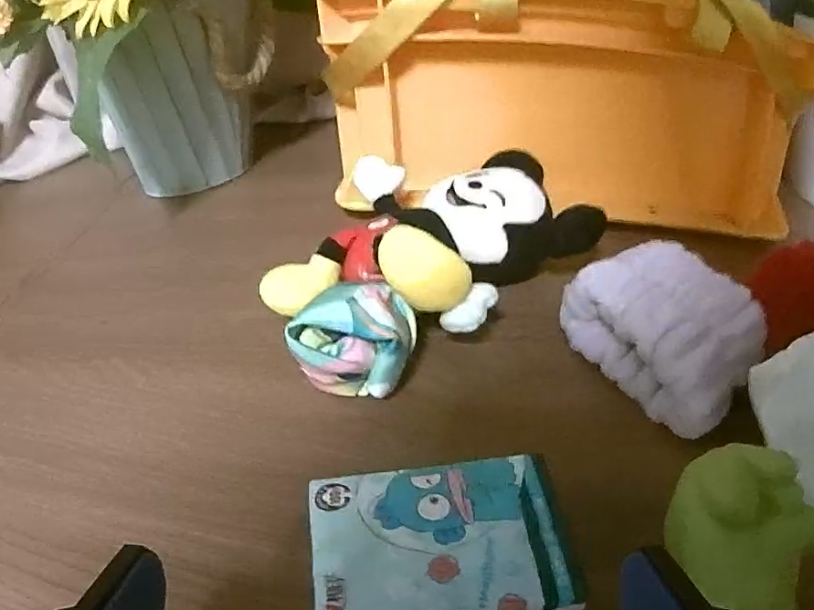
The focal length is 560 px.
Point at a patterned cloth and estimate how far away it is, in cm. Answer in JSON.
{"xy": [351, 340], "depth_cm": 20.4}
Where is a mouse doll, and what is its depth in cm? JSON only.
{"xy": [482, 228], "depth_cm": 24.0}
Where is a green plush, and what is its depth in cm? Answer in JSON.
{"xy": [742, 525], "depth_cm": 12.1}
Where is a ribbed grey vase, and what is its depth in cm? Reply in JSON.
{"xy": [183, 129], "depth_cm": 34.8}
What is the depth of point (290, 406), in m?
0.22
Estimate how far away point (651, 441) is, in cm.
19.5
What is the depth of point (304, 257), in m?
0.31
